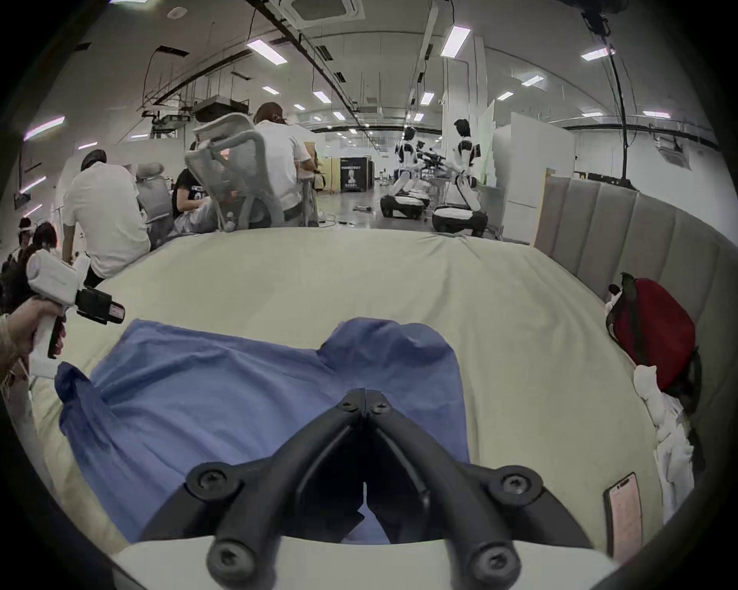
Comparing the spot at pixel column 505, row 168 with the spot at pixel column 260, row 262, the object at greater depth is the spot at pixel column 505, row 168.
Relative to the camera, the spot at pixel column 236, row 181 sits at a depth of 815 mm.
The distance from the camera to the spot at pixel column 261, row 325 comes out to 336 mm.
